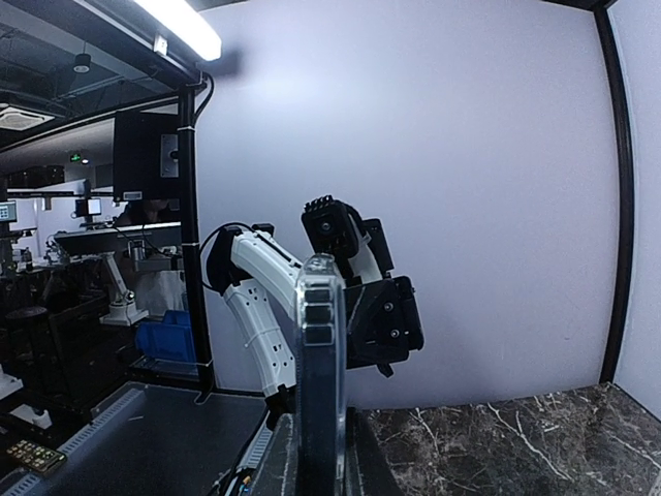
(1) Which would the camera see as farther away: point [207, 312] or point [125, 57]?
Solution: point [207, 312]
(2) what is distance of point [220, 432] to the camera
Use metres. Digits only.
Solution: 0.620
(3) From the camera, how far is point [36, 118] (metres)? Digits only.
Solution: 3.356
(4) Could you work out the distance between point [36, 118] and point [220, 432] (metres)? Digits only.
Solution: 4.894
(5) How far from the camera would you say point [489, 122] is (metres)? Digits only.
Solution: 0.656
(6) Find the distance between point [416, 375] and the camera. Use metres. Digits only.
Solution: 0.729
